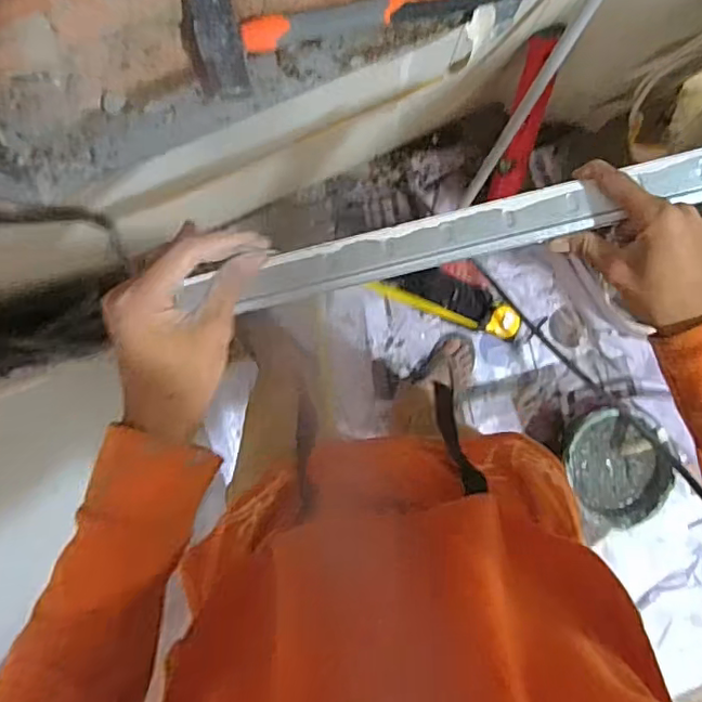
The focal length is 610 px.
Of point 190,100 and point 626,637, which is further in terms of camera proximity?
point 190,100

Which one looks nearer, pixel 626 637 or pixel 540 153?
pixel 626 637

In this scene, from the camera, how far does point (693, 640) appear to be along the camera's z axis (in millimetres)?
1475

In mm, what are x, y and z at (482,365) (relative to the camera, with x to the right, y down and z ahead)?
(320, 26, 1432)

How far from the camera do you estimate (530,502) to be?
0.508 metres

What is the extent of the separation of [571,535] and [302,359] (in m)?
1.017

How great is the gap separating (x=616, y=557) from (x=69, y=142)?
4.594 ft

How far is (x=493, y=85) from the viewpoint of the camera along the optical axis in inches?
43.34

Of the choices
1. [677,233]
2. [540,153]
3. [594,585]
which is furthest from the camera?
[540,153]

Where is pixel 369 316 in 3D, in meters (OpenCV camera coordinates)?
(0.057, -0.088, 1.411)

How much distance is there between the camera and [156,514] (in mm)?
406

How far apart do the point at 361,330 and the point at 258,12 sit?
0.902m

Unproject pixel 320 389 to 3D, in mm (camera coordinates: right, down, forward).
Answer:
(-52, 72, 1461)

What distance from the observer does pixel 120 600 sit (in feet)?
1.304

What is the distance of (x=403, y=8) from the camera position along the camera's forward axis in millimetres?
538

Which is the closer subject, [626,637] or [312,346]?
[626,637]

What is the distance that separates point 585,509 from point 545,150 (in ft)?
2.539

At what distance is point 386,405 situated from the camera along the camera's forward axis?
4.736ft

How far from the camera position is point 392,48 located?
1.885ft

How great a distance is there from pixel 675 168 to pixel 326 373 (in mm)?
1094

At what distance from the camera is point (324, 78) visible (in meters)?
0.576

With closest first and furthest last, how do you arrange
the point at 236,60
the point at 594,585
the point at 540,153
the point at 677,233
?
the point at 677,233 < the point at 594,585 < the point at 236,60 < the point at 540,153

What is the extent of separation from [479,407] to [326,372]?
0.361m
